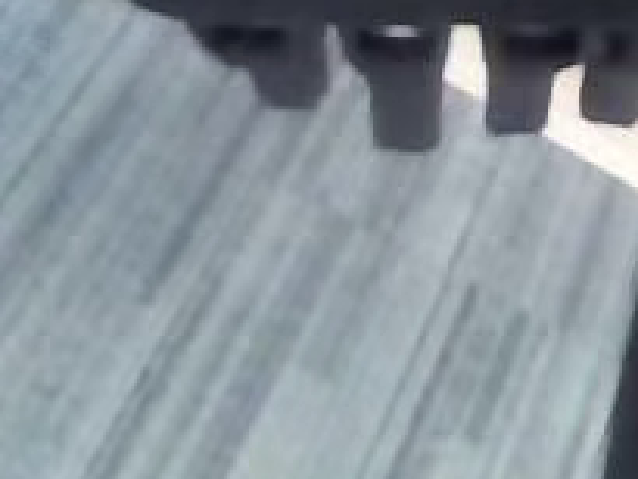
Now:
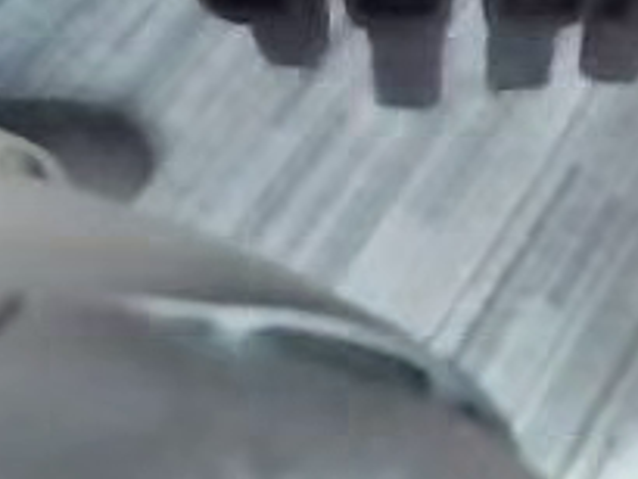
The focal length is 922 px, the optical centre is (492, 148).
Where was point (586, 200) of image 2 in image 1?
[490, 322]
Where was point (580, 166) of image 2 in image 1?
[477, 288]
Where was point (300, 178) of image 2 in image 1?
[181, 352]
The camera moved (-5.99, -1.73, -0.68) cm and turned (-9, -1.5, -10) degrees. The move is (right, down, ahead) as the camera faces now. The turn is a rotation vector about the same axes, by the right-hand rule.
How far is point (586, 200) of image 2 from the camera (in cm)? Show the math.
Match in image 1: (490, 322)
Lens distortion: small
Corrected for the turn = (490, 322) rotated by (9, 1.5, 10) degrees = (497, 175)
Shift in x = 497 - 586 = -89 px
Pixels from centre = 497 - 492 = 5 px
Depth = (focal length * move right - pixels from centre * move ahead) / shift = (922 * (-5.99) - 5 * (-0.68)) / (-89) = (-5522.78 - (-3.4)) / (-89) = -5519.38 / (-89) = 62.0 cm
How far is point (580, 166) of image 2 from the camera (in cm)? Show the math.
Match in image 1: (477, 288)
Lens distortion: small
Corrected for the turn = (477, 288) rotated by (9, 1.5, 10) degrees = (490, 140)
Shift in x = 490 - 580 = -90 px
Pixels from centre = 490 - 492 = -2 px
Depth = (focal length * move right - pixels from centre * move ahead) / shift = (922 * (-5.99) - (-2) * (-0.68)) / (-90) = (-5522.78 - 1.36) / (-90) = -5524.14 / (-90) = 61.4 cm
